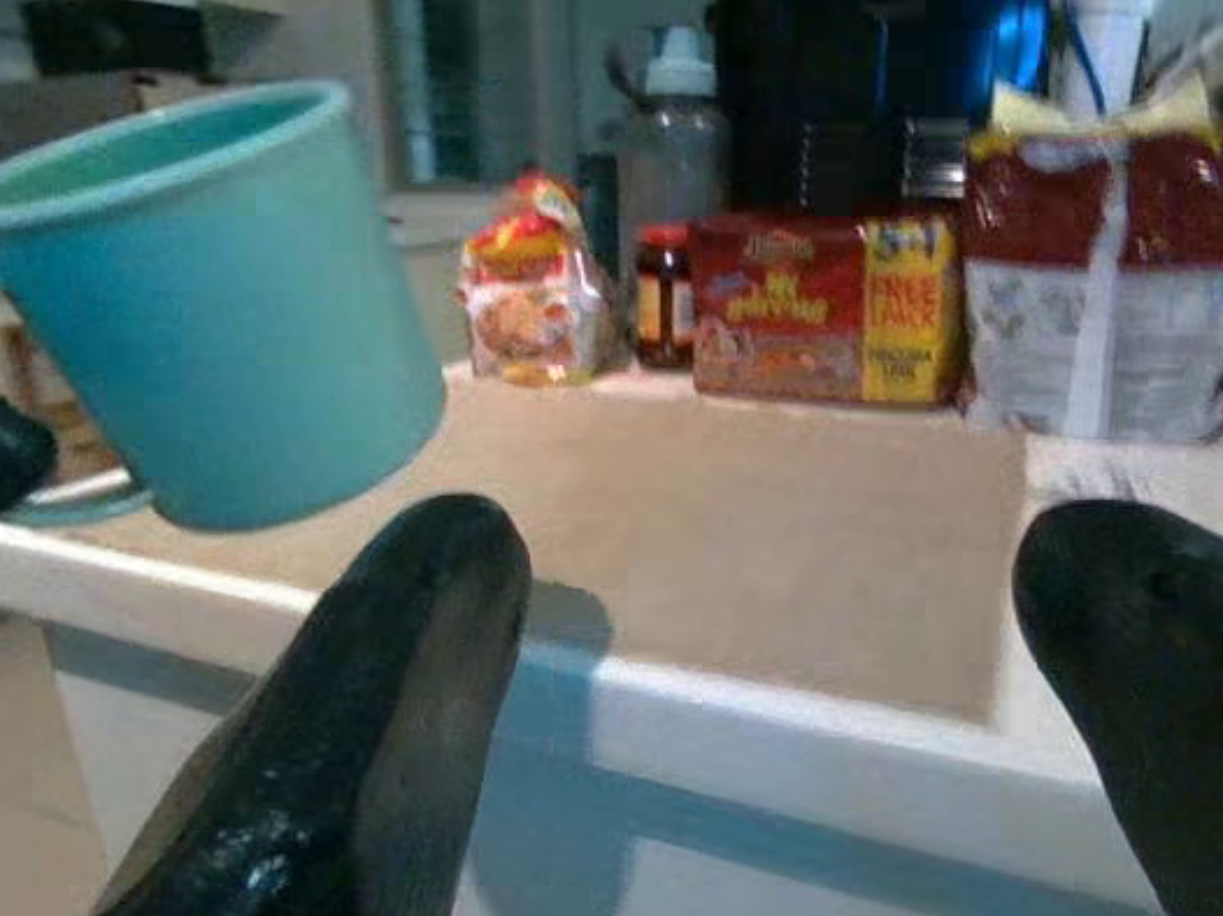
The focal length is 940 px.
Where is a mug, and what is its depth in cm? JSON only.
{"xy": [194, 254], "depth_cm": 18.9}
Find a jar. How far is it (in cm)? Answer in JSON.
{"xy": [663, 277], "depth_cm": 71.4}
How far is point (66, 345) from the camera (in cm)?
19.8
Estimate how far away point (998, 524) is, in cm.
42.0
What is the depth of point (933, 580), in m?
0.36
